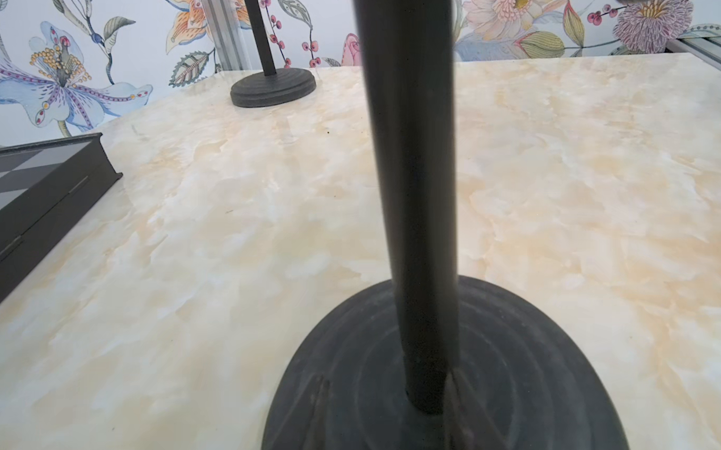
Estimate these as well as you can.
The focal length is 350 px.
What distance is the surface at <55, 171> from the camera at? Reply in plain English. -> 263 millimetres.
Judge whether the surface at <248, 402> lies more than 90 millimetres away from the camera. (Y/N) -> Y.
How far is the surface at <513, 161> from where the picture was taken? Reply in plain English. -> It's about 257 millimetres away.
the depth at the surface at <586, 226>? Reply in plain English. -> Close to 192 millimetres.
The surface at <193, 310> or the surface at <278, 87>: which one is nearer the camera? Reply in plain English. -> The surface at <193, 310>.
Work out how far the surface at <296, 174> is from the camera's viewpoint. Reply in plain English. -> It's 290 millimetres away.
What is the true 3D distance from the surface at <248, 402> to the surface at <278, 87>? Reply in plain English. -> The distance is about 376 millimetres.
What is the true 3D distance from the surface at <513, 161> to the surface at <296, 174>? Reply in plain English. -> Around 170 millimetres.
